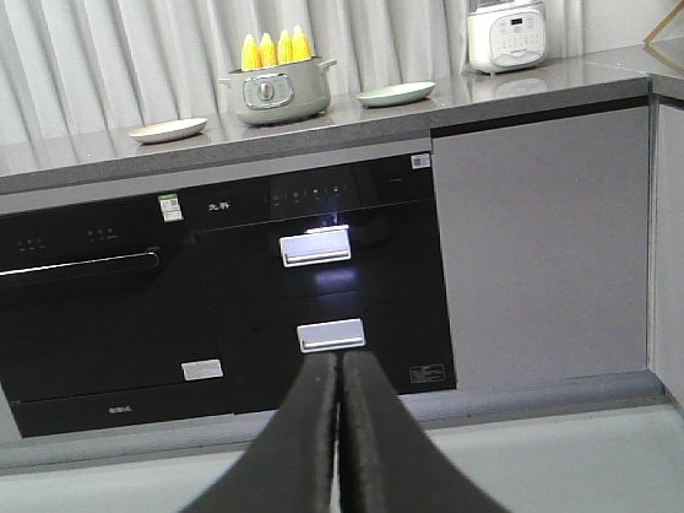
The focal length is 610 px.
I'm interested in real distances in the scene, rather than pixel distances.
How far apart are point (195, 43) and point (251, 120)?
590 millimetres

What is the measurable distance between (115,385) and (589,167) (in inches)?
50.30

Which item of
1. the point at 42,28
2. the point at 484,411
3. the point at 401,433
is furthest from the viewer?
the point at 42,28

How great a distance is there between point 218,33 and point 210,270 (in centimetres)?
80.1

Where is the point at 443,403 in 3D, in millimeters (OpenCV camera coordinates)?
(264, 382, 1591)

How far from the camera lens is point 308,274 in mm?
1461

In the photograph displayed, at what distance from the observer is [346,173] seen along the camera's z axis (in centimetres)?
136.4

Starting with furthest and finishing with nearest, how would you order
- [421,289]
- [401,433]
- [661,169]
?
[421,289] > [661,169] > [401,433]

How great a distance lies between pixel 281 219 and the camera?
141.1 cm

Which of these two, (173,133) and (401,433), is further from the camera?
(173,133)

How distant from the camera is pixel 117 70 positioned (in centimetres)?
191.4

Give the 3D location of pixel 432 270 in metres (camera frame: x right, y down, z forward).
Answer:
(0.215, 0.034, 1.444)

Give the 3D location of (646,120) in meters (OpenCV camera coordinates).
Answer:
(0.641, -0.286, 1.283)

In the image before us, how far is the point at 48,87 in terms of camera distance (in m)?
1.952

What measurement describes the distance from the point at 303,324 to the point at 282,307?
69 mm

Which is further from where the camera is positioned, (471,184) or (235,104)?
(235,104)

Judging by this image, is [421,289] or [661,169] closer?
[661,169]

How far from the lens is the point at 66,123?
6.585 feet

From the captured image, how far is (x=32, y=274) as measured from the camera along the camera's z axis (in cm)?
146.6

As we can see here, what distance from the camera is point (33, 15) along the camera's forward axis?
1.888 meters

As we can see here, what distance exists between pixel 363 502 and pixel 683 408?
154.0 centimetres

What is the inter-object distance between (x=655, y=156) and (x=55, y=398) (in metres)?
1.571

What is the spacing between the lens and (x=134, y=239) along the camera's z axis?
1.443 metres
